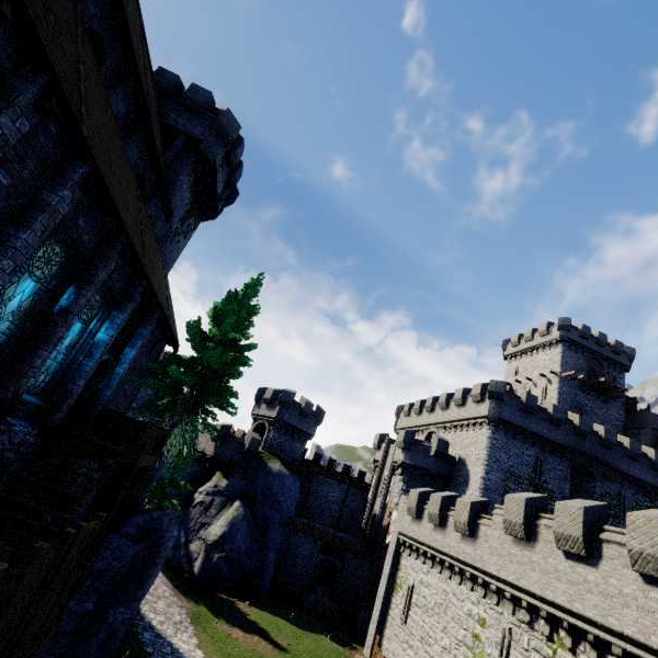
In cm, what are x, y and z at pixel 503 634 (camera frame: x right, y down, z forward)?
(798, 1398, 1591)

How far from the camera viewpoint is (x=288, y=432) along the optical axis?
39.0 meters

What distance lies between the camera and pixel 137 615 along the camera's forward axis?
18078 millimetres

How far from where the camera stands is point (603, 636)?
1218 cm

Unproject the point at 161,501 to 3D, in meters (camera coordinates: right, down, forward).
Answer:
(-14.24, 14.73, 29.28)

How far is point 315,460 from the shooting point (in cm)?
4238

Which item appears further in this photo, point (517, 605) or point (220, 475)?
point (220, 475)

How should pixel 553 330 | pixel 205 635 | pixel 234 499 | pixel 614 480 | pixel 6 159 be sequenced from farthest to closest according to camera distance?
pixel 553 330
pixel 614 480
pixel 234 499
pixel 205 635
pixel 6 159

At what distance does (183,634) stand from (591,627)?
62.0 ft

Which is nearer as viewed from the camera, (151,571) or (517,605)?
(151,571)

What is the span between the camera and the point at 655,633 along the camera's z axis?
1096 centimetres

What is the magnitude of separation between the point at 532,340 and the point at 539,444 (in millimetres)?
21362

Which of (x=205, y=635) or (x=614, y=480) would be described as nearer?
(x=205, y=635)

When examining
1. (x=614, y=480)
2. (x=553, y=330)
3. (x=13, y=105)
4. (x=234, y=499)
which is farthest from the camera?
(x=553, y=330)

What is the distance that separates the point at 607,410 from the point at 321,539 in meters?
37.8

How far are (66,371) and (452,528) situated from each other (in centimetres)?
2201

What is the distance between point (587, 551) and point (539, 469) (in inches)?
822

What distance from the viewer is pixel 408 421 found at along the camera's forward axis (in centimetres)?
4766

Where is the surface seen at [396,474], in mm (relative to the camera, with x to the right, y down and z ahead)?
(6971, 15141, 36282)

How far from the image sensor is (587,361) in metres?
45.6

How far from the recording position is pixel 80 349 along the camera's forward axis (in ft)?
38.1

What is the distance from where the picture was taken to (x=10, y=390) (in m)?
8.60

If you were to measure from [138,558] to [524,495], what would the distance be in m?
17.7
